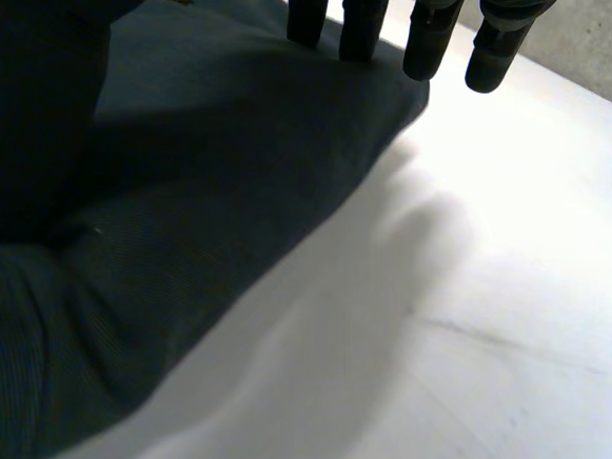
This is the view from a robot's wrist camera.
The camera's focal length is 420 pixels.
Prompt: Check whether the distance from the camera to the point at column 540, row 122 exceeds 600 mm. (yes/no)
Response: No.

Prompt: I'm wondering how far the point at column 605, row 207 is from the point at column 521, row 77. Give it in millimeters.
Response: 252 mm.

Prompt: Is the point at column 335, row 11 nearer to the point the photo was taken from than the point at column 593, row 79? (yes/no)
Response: Yes.

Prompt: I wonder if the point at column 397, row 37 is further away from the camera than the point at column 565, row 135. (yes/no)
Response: Yes.

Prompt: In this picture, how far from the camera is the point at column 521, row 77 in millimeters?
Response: 472 mm.

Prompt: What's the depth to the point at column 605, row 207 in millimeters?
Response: 282 mm.

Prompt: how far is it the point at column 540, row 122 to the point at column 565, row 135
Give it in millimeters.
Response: 23 mm.

